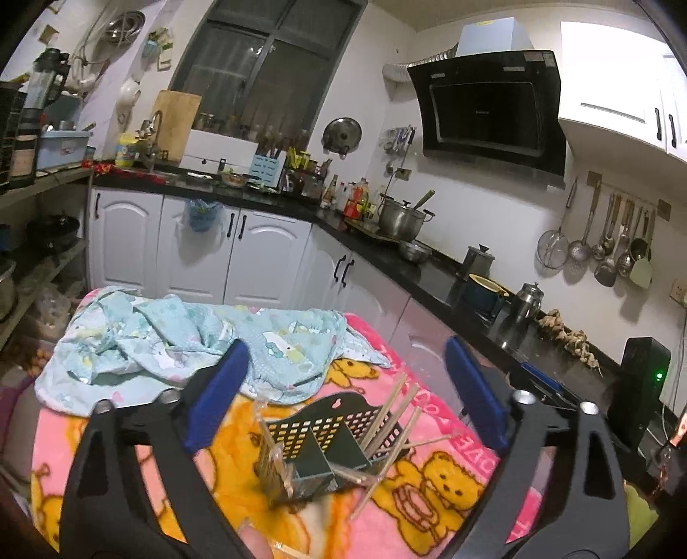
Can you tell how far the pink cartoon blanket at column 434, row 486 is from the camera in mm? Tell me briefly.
322 mm from the camera.
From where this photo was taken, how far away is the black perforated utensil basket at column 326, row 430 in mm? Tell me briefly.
About 304 mm.
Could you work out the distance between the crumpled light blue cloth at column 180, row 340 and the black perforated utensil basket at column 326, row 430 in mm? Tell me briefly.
Approximately 300 mm.
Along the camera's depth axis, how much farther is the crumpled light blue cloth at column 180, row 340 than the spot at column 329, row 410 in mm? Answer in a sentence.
That's about 115 mm.
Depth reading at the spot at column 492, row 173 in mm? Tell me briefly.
Roughly 1136 mm from the viewpoint.
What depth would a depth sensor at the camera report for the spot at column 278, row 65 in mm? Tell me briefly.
Roughly 1502 mm.
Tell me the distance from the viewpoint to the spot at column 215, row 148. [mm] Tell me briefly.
Approximately 1497 mm.
